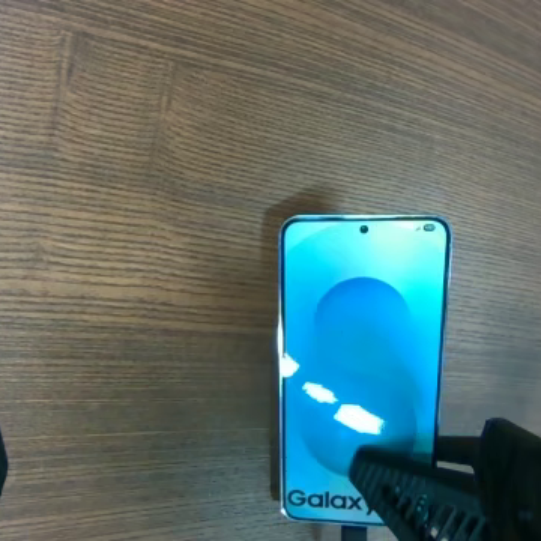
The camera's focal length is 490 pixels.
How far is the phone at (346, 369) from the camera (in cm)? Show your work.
True span ≈ 6.7 cm
Opposite edges: (279, 369), (440, 371)
Span in the image = sqrt((440 - 279)^2 + (371 - 369)^2) = 161 px
Depth = focal length * true span / span in the image = 490 * 6.7 / 161 = 20.4 cm
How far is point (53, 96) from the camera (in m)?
0.168
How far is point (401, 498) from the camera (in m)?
0.206
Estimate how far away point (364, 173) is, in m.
0.226
